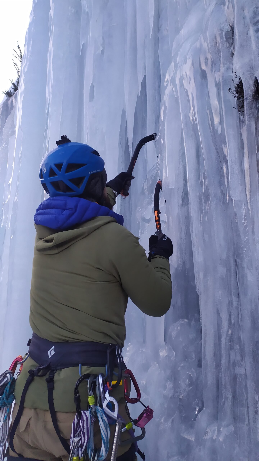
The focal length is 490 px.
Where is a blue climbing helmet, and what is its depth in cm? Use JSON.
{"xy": [71, 169], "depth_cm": 167.1}
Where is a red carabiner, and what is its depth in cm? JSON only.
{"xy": [126, 388], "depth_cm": 159.6}
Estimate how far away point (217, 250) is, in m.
2.269
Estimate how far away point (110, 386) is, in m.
1.477
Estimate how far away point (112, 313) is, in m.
1.552
